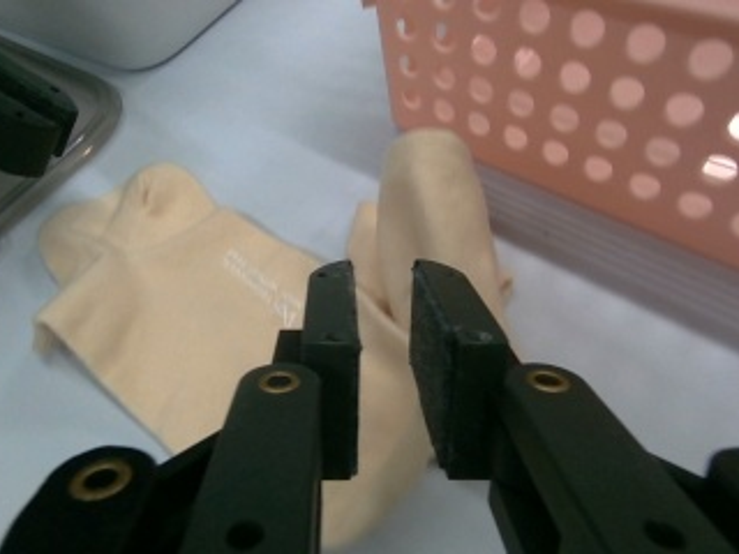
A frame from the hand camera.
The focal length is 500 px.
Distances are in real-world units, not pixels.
The vector from the point at column 349, row 488 to the point at column 331, row 201 has a length of 0.111 meters.
The z-distance from the camera to the point at column 65, row 303 is 0.182 meters.
The z-distance from the camera to the point at column 349, row 488 is 0.143 meters.
